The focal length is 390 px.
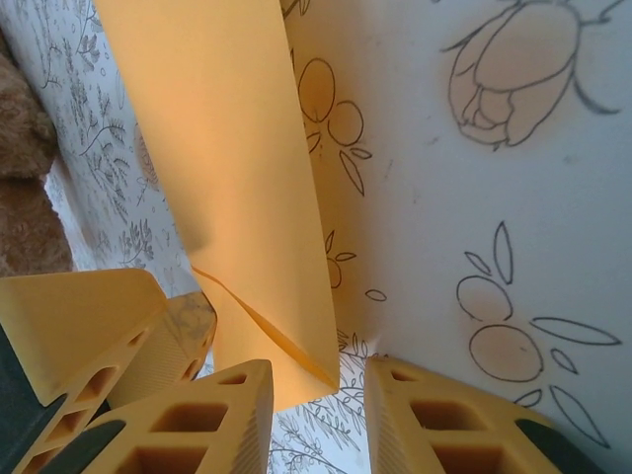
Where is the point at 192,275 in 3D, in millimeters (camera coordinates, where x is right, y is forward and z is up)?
(-56, 174, -17)

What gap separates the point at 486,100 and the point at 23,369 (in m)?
0.111

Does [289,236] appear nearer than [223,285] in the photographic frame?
Yes

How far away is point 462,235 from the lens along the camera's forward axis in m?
0.066

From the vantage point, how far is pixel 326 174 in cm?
8.6

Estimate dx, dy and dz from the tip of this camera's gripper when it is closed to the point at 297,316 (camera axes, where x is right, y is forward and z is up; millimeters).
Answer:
(-6, 11, 13)

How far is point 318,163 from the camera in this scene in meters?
0.087

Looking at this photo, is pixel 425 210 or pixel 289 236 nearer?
pixel 425 210

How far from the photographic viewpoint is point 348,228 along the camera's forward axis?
86 millimetres

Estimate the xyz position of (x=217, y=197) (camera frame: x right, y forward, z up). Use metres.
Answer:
(-0.029, 0.114, 0.011)

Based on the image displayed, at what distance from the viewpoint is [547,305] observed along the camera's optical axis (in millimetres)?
58

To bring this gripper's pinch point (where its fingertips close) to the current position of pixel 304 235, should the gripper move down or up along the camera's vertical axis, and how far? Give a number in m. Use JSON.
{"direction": "up", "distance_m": 0.034}

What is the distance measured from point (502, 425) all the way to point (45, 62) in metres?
0.328

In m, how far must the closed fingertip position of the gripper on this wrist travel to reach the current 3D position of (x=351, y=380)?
0.015

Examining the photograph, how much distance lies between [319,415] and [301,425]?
17mm

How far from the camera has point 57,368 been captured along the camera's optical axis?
0.297 feet

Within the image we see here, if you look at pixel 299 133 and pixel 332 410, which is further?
pixel 332 410

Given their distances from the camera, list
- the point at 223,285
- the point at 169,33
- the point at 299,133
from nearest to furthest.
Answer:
1. the point at 299,133
2. the point at 169,33
3. the point at 223,285

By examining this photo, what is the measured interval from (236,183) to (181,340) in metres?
0.086

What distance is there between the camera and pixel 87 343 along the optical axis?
0.320ft

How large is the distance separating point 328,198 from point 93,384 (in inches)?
3.27

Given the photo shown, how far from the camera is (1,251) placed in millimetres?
299

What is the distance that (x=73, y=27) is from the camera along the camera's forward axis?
0.629ft

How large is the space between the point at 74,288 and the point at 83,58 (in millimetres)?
149

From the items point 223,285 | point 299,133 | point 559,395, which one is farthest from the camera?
point 223,285

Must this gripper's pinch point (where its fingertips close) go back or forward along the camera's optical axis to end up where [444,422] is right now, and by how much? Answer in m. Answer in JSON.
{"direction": "back", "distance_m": 0.020}

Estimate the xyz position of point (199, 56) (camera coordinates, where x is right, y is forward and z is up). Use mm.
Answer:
(-30, 98, 45)
